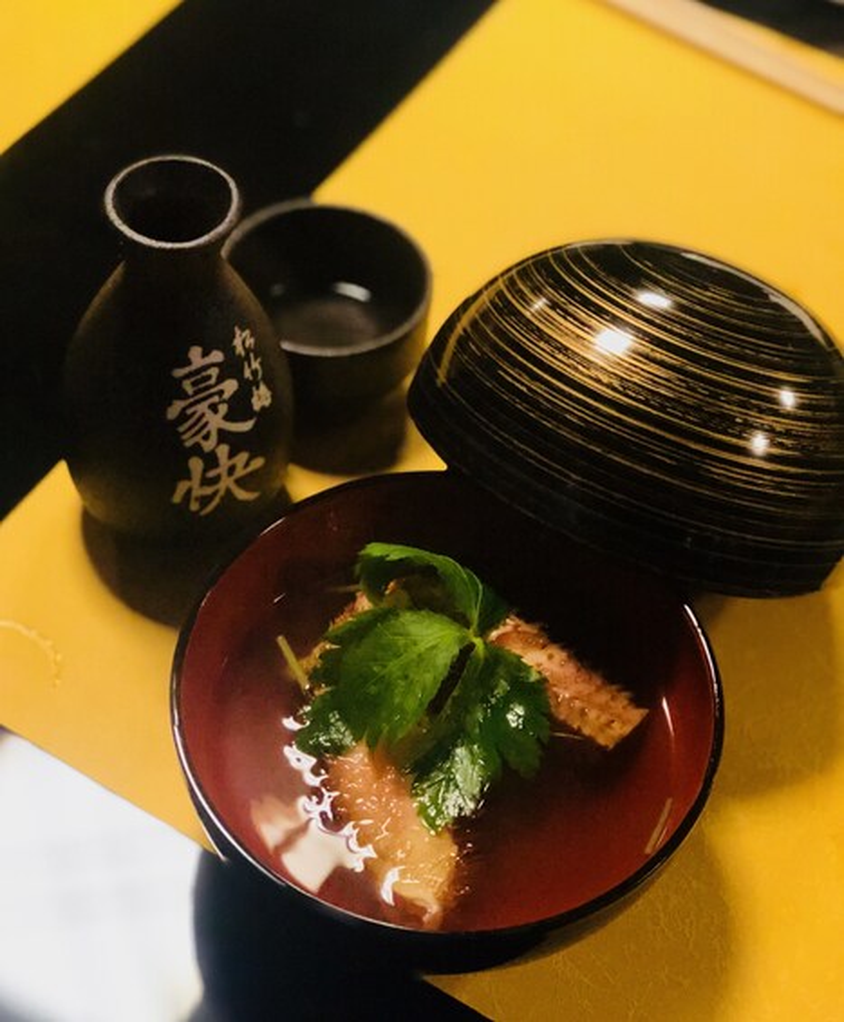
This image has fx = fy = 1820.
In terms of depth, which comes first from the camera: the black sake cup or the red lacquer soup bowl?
That would be the red lacquer soup bowl.
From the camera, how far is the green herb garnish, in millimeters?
Its depth is about 394 mm.
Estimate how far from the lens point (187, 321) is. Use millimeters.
Around 418 mm.
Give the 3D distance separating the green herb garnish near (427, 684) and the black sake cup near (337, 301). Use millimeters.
~184 mm
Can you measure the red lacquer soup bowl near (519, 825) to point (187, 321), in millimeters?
Around 138 mm.
